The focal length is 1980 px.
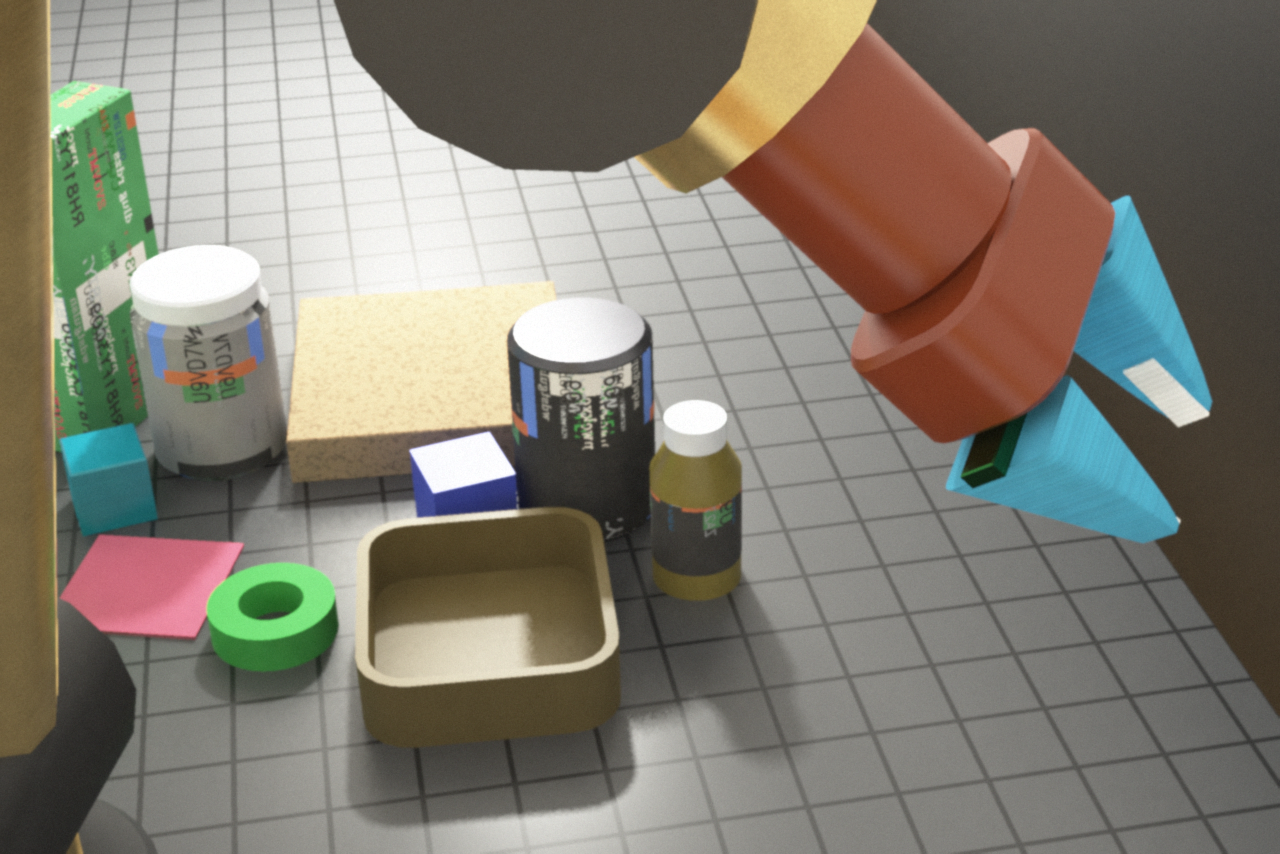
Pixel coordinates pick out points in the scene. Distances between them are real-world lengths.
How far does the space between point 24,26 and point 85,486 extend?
50.4cm

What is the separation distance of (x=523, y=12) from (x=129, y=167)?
67.1 centimetres

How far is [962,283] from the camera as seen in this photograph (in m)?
0.53

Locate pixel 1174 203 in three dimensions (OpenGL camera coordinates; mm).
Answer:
(316, 132, -1170)

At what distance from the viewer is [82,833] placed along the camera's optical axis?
80.6 cm

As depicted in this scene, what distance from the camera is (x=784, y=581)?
998mm

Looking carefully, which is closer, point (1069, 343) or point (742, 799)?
point (1069, 343)

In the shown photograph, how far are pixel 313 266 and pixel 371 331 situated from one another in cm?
15.4

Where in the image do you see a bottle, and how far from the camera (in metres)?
(696, 505), 0.956 metres

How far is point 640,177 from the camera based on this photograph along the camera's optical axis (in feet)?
4.63

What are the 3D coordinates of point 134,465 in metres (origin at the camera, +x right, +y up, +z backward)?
(-0.265, -0.020, -1.037)

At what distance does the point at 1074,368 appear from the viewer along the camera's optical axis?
4.473 ft

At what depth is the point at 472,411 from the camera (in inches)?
42.99

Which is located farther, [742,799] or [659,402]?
[659,402]

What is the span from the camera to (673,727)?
0.91 meters

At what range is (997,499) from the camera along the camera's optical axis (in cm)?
55.6

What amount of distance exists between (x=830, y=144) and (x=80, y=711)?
389 mm

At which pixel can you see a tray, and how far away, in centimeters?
[483, 623], 97.0 centimeters

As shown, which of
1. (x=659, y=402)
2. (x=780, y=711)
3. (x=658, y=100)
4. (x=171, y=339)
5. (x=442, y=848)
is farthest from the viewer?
(x=659, y=402)
